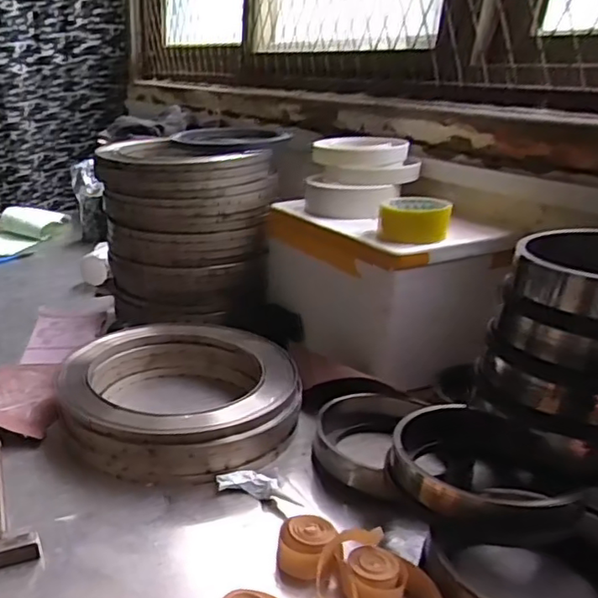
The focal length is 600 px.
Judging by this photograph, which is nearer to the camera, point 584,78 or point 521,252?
point 521,252

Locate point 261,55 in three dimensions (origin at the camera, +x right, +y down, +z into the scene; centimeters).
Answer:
(-11.0, -57.3, 158.1)

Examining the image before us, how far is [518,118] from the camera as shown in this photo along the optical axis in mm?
949

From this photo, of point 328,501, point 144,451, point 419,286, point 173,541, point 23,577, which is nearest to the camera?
point 23,577

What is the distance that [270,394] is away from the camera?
77.9 cm

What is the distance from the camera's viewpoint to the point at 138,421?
706 millimetres

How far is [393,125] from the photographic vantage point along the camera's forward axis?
114.4 cm

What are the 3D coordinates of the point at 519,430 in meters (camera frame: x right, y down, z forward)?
(0.208, 0.134, 0.641)

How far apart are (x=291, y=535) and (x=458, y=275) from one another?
0.43m

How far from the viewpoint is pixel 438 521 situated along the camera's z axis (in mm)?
597

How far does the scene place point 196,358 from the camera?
3.030 ft

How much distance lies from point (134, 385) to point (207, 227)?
1.062 feet

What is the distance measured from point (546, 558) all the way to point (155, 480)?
1.333 ft

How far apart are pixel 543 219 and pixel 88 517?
690 mm

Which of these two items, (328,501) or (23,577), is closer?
(23,577)

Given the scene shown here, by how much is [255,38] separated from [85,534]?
1.35m

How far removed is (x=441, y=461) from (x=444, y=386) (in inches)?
4.54

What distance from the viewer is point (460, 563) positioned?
593 millimetres

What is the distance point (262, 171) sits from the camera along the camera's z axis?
1091mm

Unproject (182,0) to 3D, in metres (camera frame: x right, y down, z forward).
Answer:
(-0.361, -0.859, 1.889)

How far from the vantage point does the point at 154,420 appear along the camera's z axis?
711mm

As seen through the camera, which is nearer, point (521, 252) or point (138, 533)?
point (138, 533)

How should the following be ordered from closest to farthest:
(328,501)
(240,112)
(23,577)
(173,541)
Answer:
(23,577) < (173,541) < (328,501) < (240,112)
